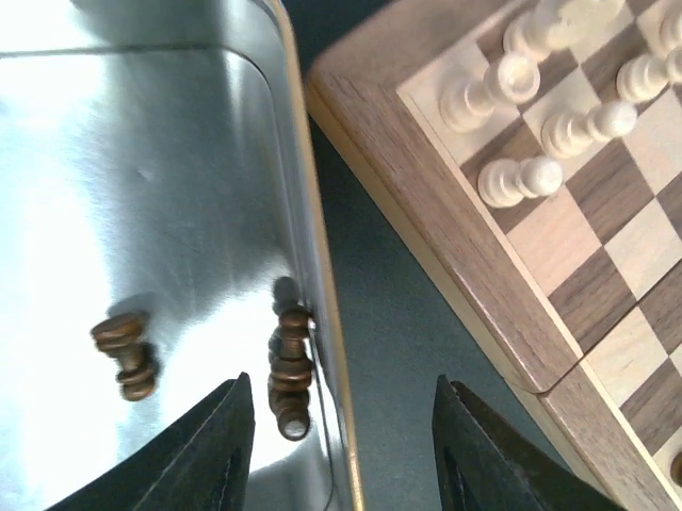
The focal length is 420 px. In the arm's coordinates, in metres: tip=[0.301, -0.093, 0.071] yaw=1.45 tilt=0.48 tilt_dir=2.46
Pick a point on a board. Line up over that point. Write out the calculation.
Board: pixel (562, 282)
Spot straight below the gripper: (310, 351)
Error right in the image ≈ 0.093 m
Error up in the image ≈ 0.021 m
Image right, in the arm's axes = (cos(yaw), sin(yaw)) = (cos(1.45), sin(1.45)) = (0.121, 0.993)
Image up, in the arm's axes = (-sin(yaw), cos(yaw)) = (-0.993, 0.121)
Move = error right × image right + error up × image up = 0.093 × (0.121, 0.993) + 0.021 × (-0.993, 0.121) = (-0.010, 0.095) m
New position = tip + move = (0.301, -0.093) + (-0.010, 0.095) = (0.291, 0.002) m
Distance to move = √((-0.010)² + 0.095²) = 0.096 m
Lined up to begin with (within 0.02 m)? 0.096 ≥ 0.02, so no
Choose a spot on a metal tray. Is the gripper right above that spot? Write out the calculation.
Metal tray: pixel (160, 194)
Spot straight below the gripper: (310, 351)
Error right in the image ≈ -0.049 m
Error up in the image ≈ 0.053 m
Image right, in the arm's axes = (cos(yaw), sin(yaw)) = (cos(1.45), sin(1.45)) = (0.121, 0.993)
Image up, in the arm's axes = (-sin(yaw), cos(yaw)) = (-0.993, 0.121)
Move = error right × image right + error up × image up = -0.049 × (0.121, 0.993) + 0.053 × (-0.993, 0.121) = (-0.059, -0.042) m
New position = tip + move = (0.301, -0.093) + (-0.059, -0.042) = (0.242, -0.135) m
Distance to move = √((-0.059)² + (-0.042)²) = 0.072 m
Lined up (within 0.02 m)? 0.072 ≥ 0.02, so no
